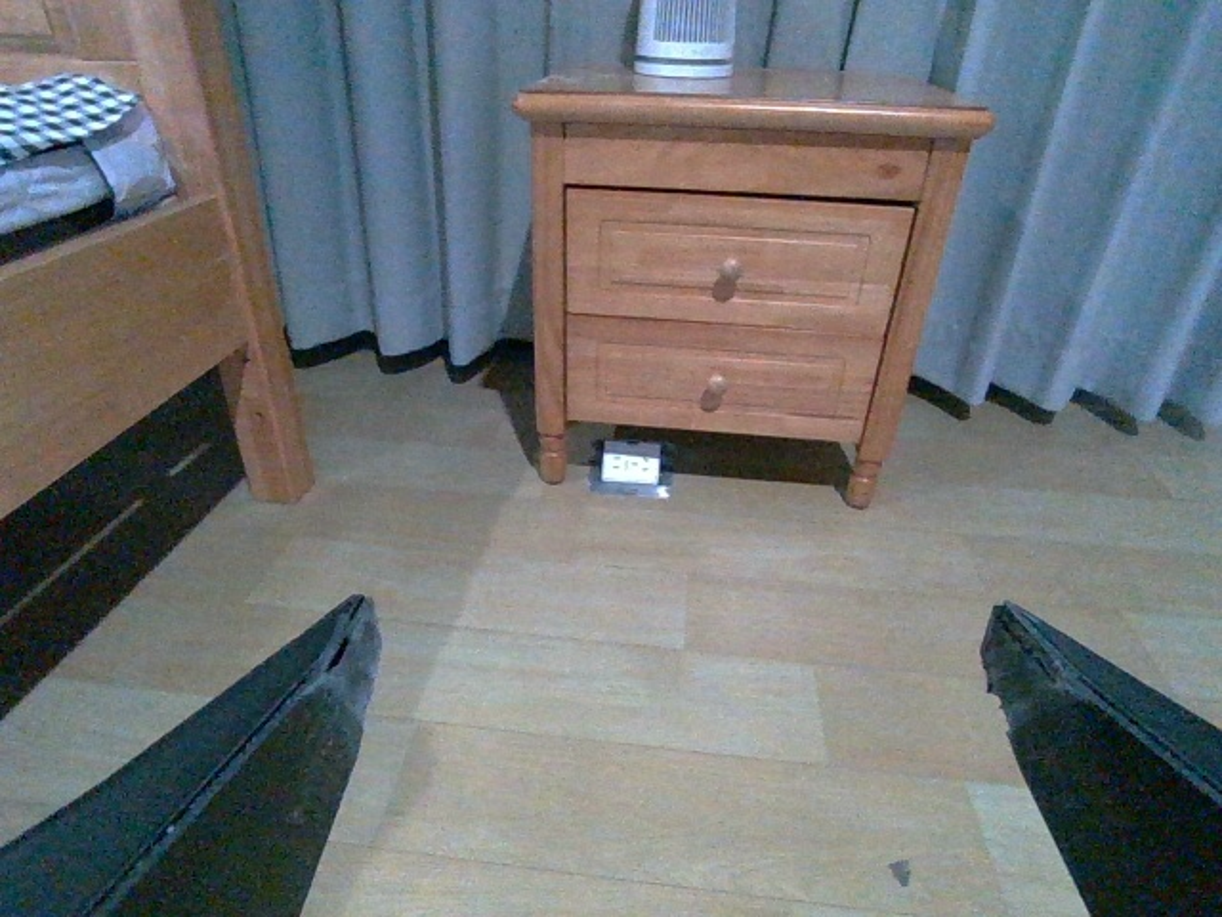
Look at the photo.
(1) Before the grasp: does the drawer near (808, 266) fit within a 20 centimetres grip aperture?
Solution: yes
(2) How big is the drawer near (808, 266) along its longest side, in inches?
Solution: 14.3 inches
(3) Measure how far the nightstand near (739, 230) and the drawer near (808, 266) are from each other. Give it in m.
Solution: 0.086 metres
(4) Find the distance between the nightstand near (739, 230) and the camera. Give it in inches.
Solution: 32.4 inches
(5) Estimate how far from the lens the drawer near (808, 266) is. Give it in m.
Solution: 0.834 metres
